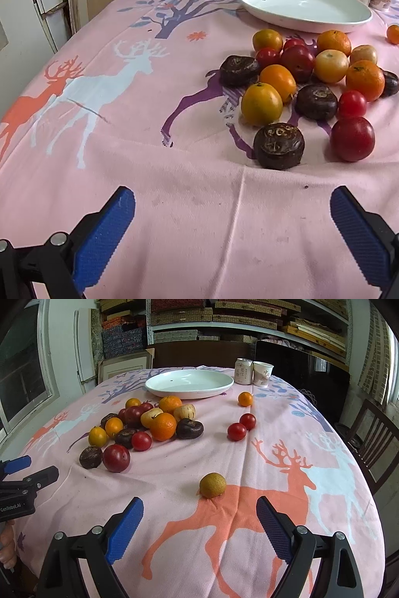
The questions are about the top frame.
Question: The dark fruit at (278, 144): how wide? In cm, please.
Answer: about 4 centimeters

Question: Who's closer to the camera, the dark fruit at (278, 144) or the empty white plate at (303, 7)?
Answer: the dark fruit

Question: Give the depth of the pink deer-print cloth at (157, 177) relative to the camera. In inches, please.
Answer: about 7 inches

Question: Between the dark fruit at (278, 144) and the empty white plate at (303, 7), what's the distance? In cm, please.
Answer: about 39 centimeters

